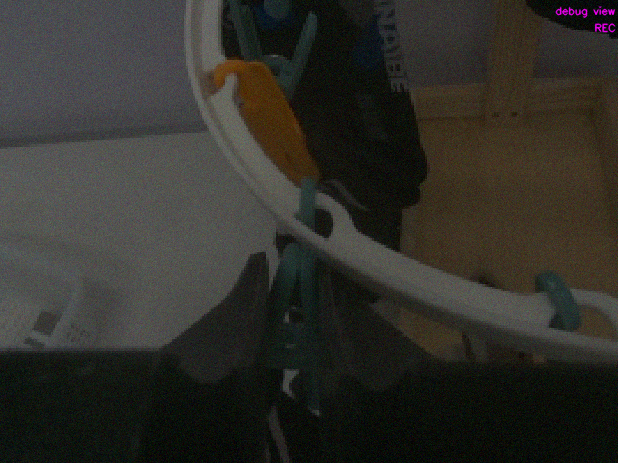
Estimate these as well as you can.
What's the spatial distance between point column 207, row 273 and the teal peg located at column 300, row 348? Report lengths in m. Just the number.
0.520
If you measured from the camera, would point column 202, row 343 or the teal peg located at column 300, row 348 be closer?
point column 202, row 343
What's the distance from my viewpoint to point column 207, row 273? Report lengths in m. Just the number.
0.632
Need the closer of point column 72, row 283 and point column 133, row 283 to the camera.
point column 72, row 283
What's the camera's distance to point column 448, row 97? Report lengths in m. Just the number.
0.646
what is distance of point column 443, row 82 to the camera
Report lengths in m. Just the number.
0.666
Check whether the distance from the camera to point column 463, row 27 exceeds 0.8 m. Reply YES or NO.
NO.
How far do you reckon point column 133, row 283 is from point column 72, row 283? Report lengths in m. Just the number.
0.103
